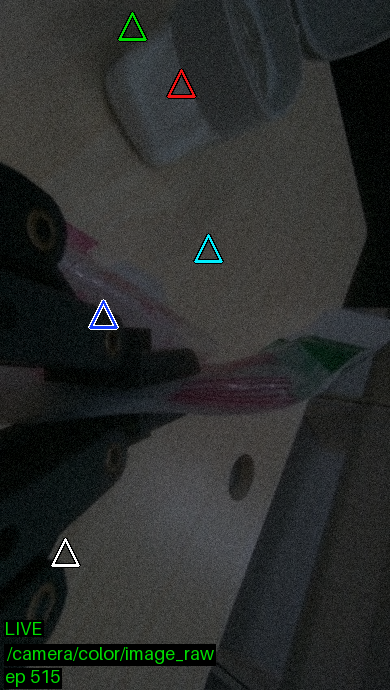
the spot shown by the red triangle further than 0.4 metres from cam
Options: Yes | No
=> No
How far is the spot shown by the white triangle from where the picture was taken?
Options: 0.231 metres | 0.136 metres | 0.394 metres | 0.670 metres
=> 0.231 metres
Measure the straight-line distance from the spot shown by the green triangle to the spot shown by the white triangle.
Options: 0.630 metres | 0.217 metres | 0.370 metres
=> 0.370 metres
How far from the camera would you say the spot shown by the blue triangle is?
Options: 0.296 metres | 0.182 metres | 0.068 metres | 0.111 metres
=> 0.068 metres
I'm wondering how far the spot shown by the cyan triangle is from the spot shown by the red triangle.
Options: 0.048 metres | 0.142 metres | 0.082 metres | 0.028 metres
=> 0.142 metres
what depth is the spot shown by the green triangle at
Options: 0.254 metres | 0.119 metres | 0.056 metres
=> 0.254 metres
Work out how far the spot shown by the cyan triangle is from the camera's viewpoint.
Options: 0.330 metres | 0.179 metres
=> 0.330 metres
